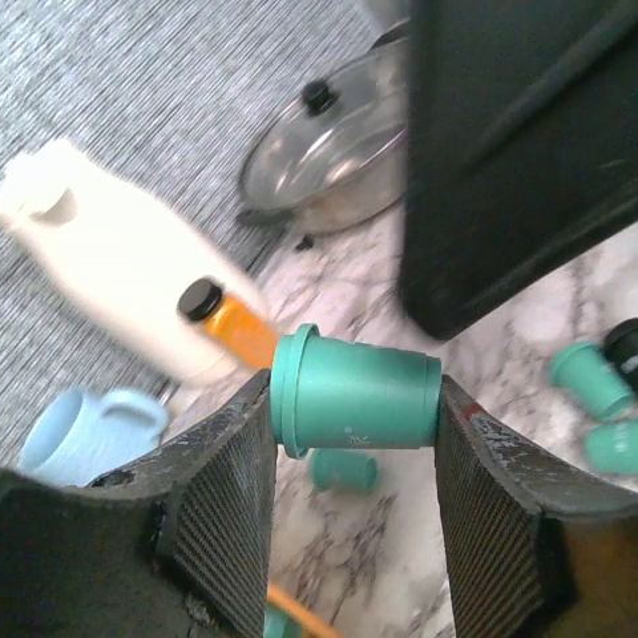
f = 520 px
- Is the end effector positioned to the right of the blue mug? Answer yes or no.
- Yes.
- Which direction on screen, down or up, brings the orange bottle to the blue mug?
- Down.
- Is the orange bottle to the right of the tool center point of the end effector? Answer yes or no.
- No.
